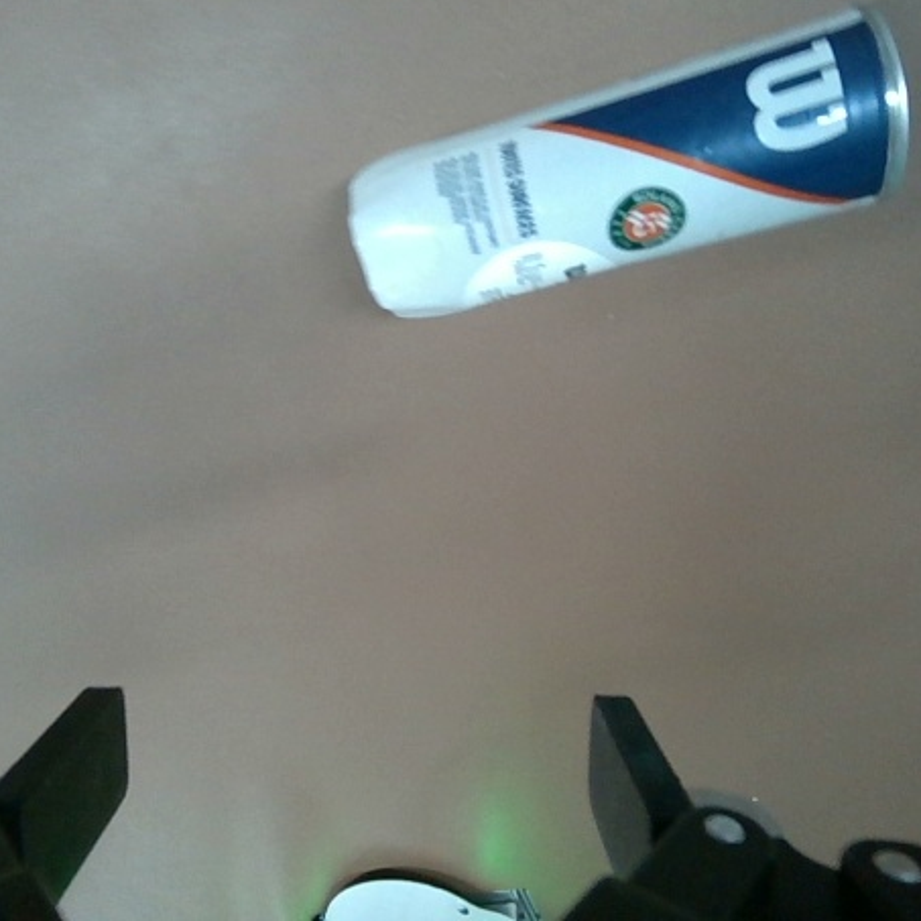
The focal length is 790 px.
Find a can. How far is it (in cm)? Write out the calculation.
Pixel: (771, 133)
Endpoints: (362, 263), (905, 92)
Apparent size = sqrt((905 - 362)**2 + (263 - 92)**2) = 569 px
Actual size ~ 21.0 cm
Depth = focal length * actual size / apparent size = 790 * 21.0 / 569 = 29.2 cm
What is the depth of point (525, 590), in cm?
48.7
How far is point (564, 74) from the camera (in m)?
0.354
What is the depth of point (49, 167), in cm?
40.7
